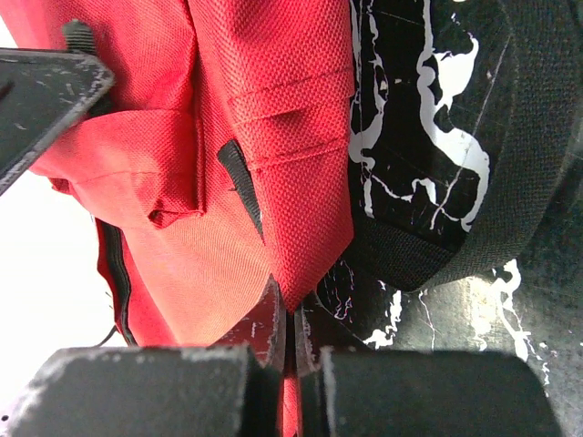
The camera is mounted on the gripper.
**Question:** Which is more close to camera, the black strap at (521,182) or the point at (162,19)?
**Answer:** Going with the black strap at (521,182).

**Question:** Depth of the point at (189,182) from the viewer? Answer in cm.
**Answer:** Its depth is about 14.8 centimeters.

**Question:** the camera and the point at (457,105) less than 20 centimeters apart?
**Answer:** yes

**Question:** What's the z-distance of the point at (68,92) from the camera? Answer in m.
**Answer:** Around 0.141 meters.

